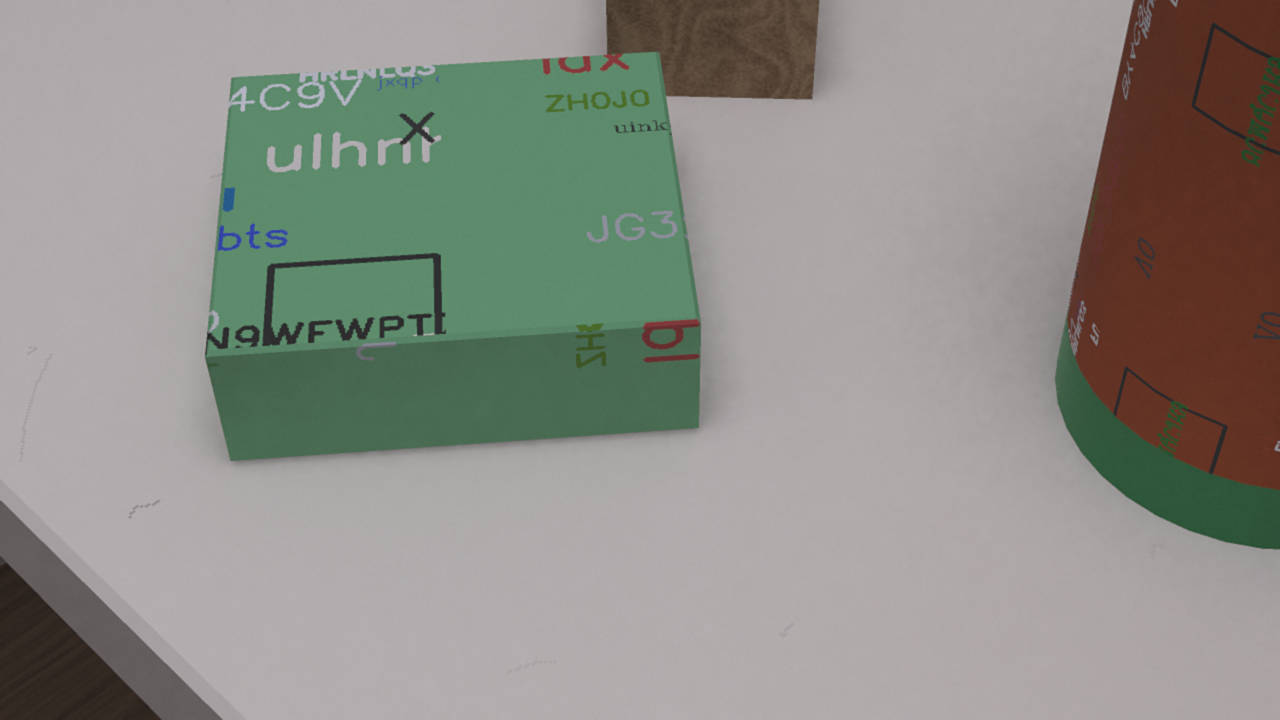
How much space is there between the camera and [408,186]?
13.42 inches

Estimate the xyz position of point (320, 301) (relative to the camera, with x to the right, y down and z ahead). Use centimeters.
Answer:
(-5.3, -1.0, 32.1)

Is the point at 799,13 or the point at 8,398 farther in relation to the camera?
the point at 799,13

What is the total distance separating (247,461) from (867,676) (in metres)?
0.113

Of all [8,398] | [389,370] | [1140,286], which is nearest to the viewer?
[1140,286]

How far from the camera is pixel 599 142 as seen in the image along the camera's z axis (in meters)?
0.349

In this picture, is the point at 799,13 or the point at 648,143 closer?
the point at 648,143

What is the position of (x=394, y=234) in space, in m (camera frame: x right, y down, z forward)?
(-0.042, -0.022, 0.332)

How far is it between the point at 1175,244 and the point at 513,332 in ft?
0.345

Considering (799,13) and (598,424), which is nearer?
(598,424)

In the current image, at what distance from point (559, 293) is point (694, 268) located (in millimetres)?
50

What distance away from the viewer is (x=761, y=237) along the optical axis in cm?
37.1

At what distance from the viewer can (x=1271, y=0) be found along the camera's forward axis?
0.825 feet

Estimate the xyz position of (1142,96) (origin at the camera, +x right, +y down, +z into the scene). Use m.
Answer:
(0.074, -0.039, 0.284)

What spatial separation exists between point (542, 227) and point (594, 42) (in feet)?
0.306

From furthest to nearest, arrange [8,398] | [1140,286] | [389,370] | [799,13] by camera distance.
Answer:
[799,13] > [8,398] > [389,370] > [1140,286]

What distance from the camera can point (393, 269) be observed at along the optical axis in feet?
1.070

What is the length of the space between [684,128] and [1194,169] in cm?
13.8

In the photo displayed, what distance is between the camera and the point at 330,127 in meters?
0.352

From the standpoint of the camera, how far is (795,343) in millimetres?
352

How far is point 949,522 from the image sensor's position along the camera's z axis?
32.3 centimetres

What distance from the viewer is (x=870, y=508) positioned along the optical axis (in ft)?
1.066

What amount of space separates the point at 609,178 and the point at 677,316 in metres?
0.037
